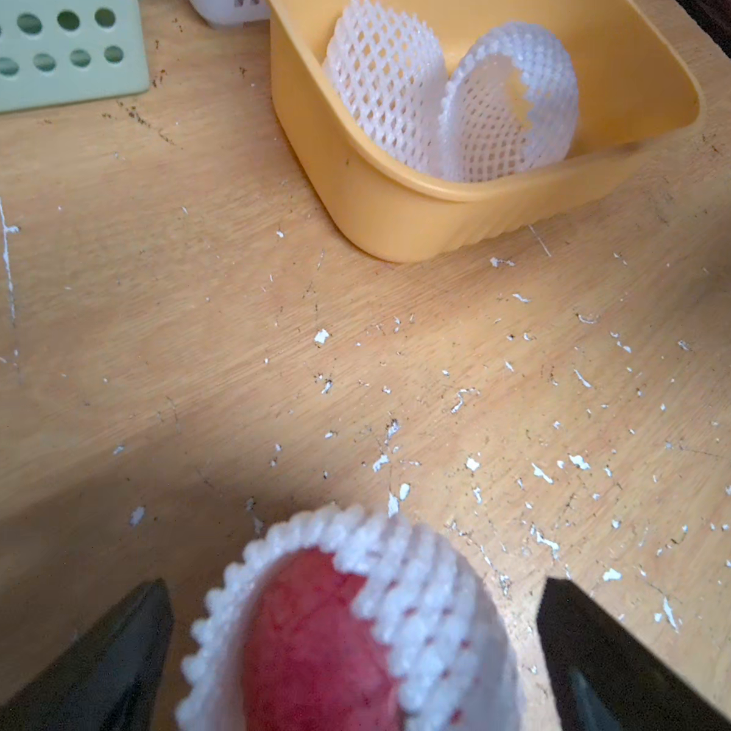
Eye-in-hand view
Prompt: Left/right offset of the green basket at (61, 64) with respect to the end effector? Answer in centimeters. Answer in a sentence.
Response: The lateral move that lines the hand up with the green basket at (61, 64) is 13.0 centimeters left.

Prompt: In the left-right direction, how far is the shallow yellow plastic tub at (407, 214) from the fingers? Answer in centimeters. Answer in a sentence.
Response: For the fingers to line up with the shallow yellow plastic tub at (407, 214), the hand should shift 2.6 centimeters right.

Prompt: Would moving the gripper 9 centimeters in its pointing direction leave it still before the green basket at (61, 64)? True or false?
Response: true

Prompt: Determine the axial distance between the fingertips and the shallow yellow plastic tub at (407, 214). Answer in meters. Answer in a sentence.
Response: Looking down the gripper's axis, the fingertips are behind the shallow yellow plastic tub at (407, 214) by 0.124 meters.

